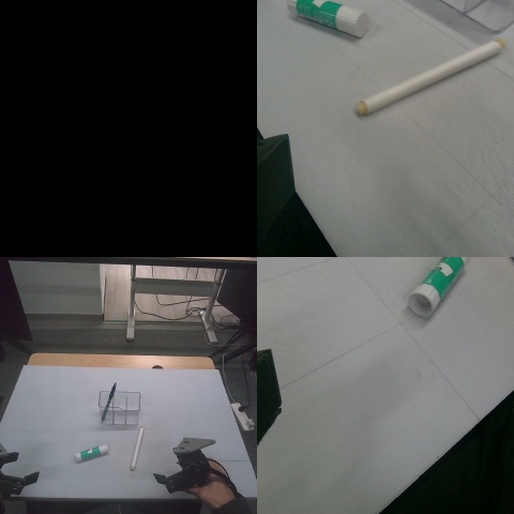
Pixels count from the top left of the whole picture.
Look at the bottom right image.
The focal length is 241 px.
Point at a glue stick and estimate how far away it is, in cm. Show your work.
Position in the image: (439, 280)
Edges: (429, 272), (451, 287)
Apparent size = sqrt((451 - 429)^2 + (287 - 272)^2) = 27 px
Actual size ≈ 2.5 cm
Depth = focal length * actual size / apparent size = 241 * 2.5 / 27 = 22.3 cm
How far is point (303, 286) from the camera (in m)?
0.208
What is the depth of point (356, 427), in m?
0.171
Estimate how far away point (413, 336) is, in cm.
21.4
